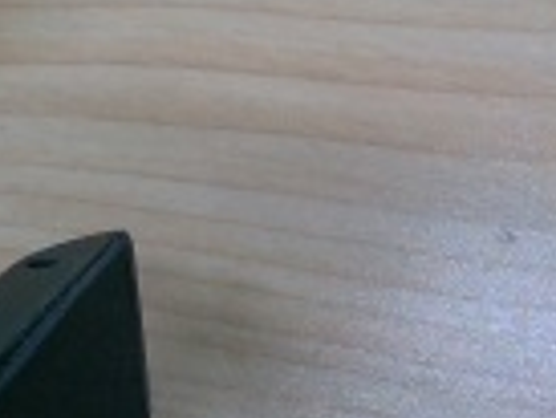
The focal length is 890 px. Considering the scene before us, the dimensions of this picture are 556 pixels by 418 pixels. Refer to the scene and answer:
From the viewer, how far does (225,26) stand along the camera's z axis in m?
0.131

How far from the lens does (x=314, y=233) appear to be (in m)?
0.112

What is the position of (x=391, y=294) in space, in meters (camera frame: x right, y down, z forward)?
(0.014, 0.010, 0.106)

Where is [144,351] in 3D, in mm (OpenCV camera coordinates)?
(-15, 16, 102)

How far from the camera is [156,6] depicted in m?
0.135

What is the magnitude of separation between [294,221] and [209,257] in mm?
12

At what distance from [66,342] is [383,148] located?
55mm

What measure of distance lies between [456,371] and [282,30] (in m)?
0.057

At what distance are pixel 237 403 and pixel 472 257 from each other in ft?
0.109

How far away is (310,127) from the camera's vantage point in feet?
0.395

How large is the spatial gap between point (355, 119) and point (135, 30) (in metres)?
0.036

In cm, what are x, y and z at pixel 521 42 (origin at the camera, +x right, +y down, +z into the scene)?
(3.5, -2.4, 12.3)

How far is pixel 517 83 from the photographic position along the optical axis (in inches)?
4.70

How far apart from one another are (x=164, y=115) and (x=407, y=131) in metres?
0.033

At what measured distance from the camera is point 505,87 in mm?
119

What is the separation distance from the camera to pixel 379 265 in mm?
109

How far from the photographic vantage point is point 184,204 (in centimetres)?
11.7

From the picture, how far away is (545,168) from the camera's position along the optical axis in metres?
0.112
